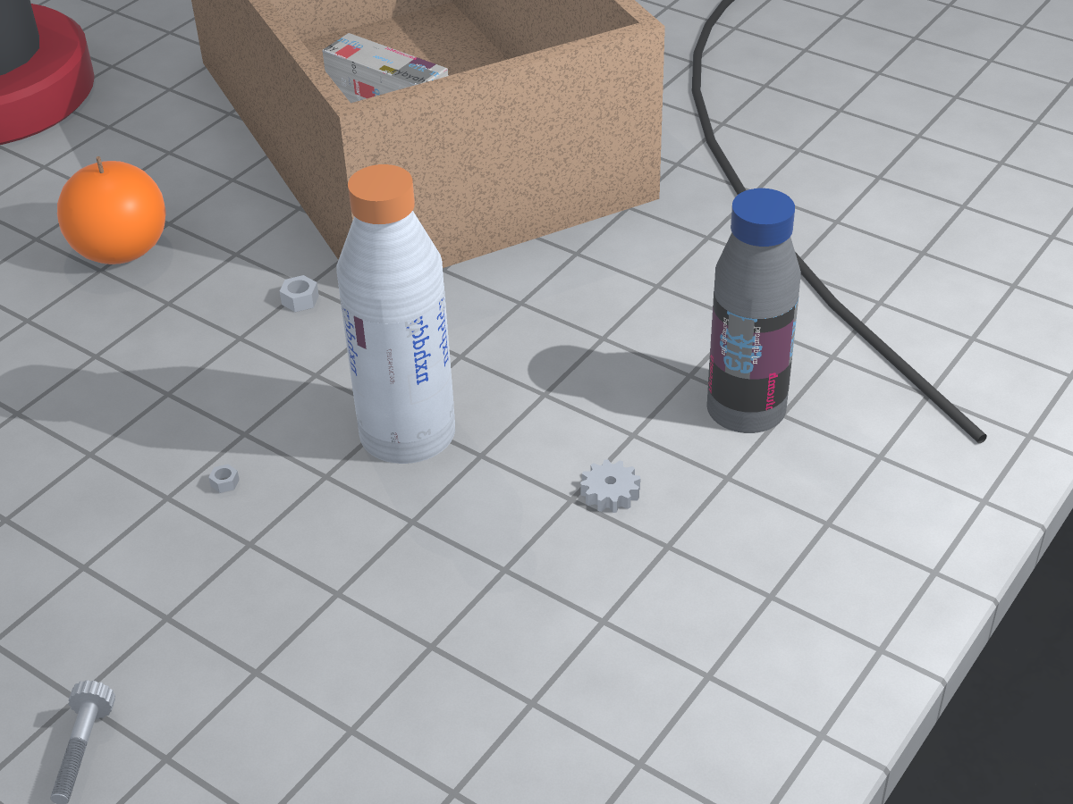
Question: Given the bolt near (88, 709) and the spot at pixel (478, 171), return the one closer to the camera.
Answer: The bolt near (88, 709).

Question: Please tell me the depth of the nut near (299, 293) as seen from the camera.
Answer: 91.9 cm.

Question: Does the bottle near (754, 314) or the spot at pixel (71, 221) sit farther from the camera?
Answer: The spot at pixel (71, 221).

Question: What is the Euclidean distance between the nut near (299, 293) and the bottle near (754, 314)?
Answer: 27.9 cm.

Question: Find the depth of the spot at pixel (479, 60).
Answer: 112.1 cm.

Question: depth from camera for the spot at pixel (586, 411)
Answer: 85.3 cm.

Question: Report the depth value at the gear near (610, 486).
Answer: 80.0 cm.

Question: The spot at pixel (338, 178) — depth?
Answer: 89.6 cm.

